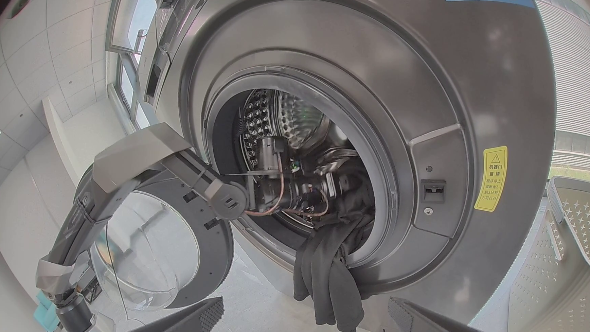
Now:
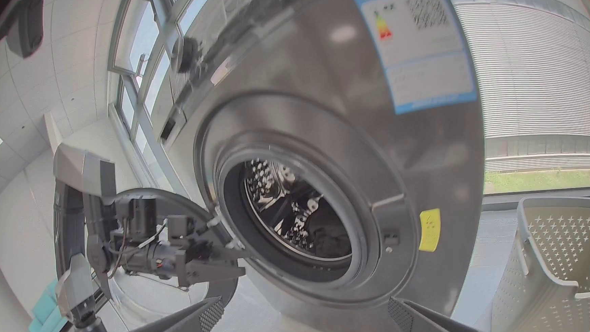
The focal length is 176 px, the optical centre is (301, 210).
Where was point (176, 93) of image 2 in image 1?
[160, 34]
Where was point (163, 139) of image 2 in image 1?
[150, 96]
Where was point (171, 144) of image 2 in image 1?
[158, 98]
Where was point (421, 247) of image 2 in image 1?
[478, 205]
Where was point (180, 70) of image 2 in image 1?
[163, 5]
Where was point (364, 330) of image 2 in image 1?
[375, 315]
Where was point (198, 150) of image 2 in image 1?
[185, 94]
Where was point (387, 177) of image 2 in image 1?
[439, 94]
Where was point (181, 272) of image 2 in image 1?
moved
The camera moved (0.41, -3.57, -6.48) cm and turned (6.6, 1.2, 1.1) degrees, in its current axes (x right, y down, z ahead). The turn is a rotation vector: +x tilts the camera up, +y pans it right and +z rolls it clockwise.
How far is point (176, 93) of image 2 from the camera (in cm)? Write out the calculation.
Match in image 1: (160, 34)
Lens distortion: too large to triangulate
Depth ≈ 22.9 cm
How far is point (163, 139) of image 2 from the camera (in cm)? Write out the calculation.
Match in image 1: (150, 96)
Lens distortion: too large to triangulate
Depth ≈ 35.3 cm
